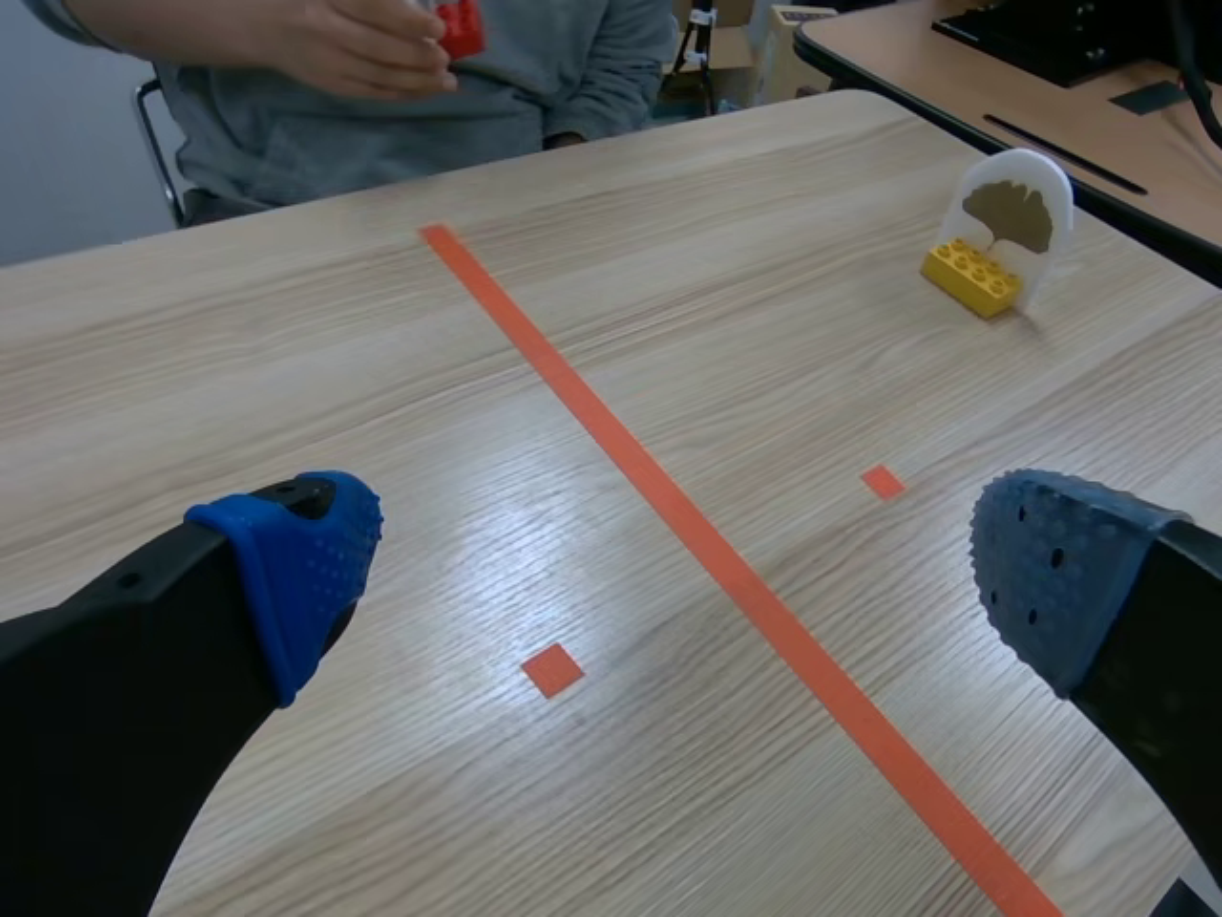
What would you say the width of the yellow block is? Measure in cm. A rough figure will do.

4 cm

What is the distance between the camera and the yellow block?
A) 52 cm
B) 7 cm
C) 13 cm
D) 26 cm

A

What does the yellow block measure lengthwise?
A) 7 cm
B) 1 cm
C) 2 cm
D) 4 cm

A

